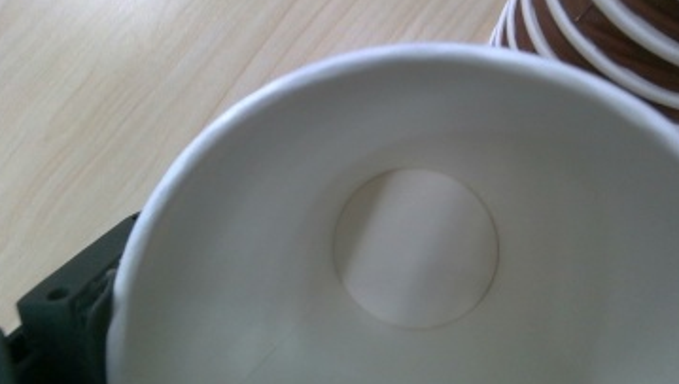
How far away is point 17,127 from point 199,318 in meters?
0.184

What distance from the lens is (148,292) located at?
64mm

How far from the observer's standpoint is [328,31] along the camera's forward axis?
7.72 inches

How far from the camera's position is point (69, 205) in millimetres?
184

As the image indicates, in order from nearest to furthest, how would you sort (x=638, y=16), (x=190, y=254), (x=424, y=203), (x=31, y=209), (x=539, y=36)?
(x=190, y=254) < (x=638, y=16) < (x=539, y=36) < (x=424, y=203) < (x=31, y=209)

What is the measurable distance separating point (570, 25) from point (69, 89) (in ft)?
0.702

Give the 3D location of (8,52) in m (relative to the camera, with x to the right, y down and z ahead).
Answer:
(-0.168, -0.071, 0.206)

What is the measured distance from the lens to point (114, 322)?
61 mm

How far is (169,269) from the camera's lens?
0.067 meters

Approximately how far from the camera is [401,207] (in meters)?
0.143

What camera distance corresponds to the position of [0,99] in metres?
0.200

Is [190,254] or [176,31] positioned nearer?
[190,254]

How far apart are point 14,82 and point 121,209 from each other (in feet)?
0.300

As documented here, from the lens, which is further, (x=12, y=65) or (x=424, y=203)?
(x=12, y=65)

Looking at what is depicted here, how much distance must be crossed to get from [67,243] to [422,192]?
0.509ft

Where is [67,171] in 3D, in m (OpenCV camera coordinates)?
(-0.126, -0.010, 0.188)

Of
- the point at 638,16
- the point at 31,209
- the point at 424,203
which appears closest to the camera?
the point at 638,16

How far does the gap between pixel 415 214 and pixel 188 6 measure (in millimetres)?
158

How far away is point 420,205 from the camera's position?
0.141 meters

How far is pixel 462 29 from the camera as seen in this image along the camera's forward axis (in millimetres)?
192

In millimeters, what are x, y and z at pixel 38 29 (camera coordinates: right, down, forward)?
(-154, -84, 209)

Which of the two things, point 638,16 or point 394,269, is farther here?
point 394,269
